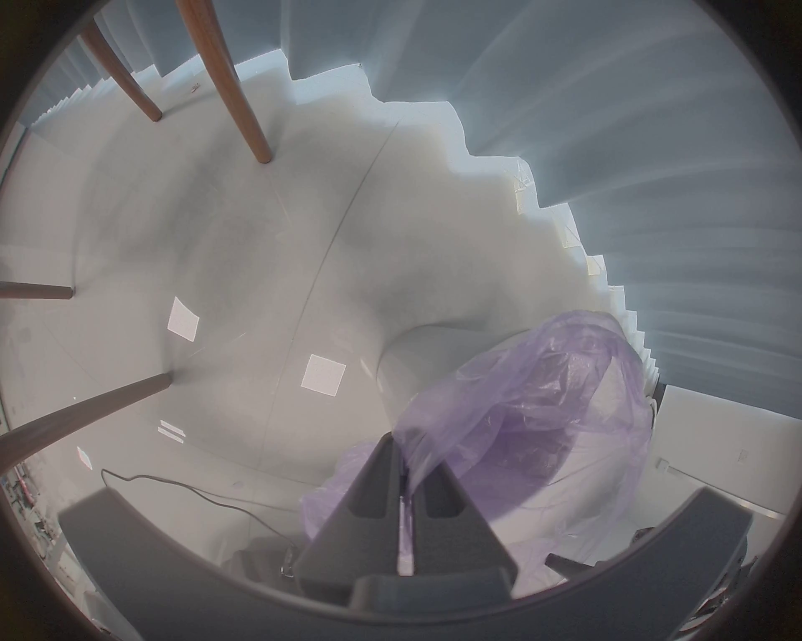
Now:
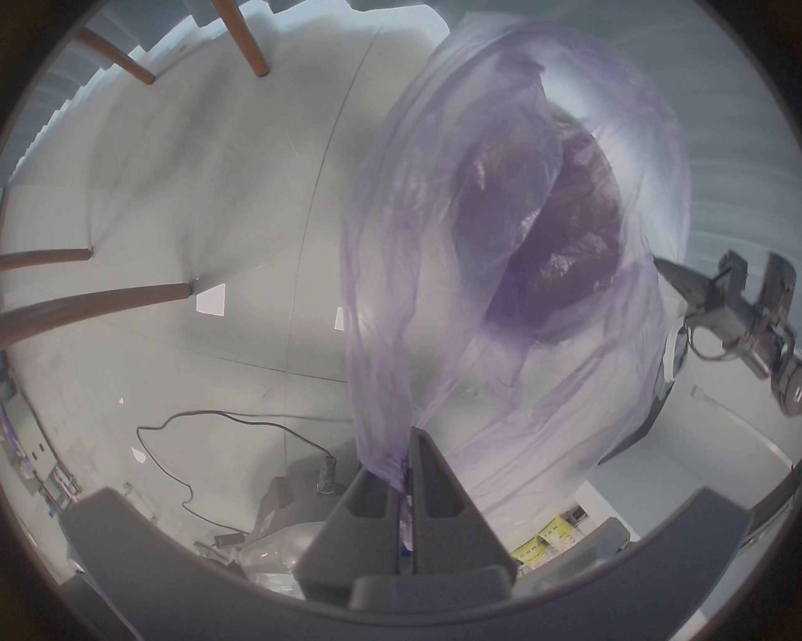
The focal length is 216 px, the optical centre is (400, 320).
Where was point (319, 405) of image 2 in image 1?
[287, 500]
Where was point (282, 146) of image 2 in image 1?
[274, 257]
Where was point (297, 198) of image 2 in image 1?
[284, 318]
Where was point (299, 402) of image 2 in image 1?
[268, 495]
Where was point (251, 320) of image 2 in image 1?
[228, 421]
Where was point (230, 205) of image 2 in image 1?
[215, 308]
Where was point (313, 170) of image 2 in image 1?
[302, 291]
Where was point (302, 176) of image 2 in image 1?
[290, 296]
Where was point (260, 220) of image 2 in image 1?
[244, 332]
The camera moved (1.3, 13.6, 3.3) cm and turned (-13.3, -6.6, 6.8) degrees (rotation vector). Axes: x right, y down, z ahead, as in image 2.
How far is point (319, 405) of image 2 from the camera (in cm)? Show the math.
In image 1: (287, 500)
Lens distortion: too large to triangulate
Depth ≈ 40.3 cm
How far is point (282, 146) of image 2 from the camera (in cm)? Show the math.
In image 1: (274, 257)
Lens distortion: too large to triangulate
Depth ≈ 26.1 cm
